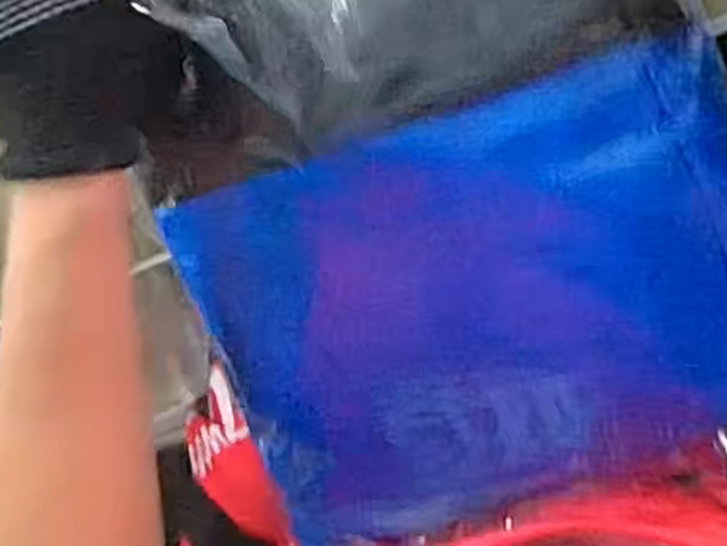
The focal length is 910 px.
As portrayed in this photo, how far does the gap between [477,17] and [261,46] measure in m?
0.083

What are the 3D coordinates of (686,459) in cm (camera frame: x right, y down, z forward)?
(14.8, 8.5, 43.7)

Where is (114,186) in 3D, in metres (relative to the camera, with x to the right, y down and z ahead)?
(-0.087, -0.030, 0.310)

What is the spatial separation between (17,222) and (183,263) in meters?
0.088

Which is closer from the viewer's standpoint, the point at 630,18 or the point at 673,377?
the point at 630,18

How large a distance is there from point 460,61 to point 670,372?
0.181 metres

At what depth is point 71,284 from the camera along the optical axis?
29.9 centimetres

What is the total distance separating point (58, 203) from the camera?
0.294 meters

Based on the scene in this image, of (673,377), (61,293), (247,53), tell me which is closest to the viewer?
(61,293)

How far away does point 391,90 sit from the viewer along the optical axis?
0.345 meters

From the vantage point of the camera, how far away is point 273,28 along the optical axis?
13.24 inches

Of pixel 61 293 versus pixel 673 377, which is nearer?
pixel 61 293

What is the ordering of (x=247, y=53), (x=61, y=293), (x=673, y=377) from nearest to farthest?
(x=61, y=293) < (x=247, y=53) < (x=673, y=377)

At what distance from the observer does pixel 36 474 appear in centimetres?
31.5

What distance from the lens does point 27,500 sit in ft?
1.046

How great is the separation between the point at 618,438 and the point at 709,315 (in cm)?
7.2

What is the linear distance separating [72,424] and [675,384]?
0.879 ft

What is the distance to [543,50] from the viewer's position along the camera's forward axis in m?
0.342

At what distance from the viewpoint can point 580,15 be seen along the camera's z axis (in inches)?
13.34

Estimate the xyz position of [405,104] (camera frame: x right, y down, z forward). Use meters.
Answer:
(0.016, -0.065, 0.347)

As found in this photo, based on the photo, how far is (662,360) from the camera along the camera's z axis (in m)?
0.425

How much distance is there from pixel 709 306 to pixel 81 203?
27.5cm
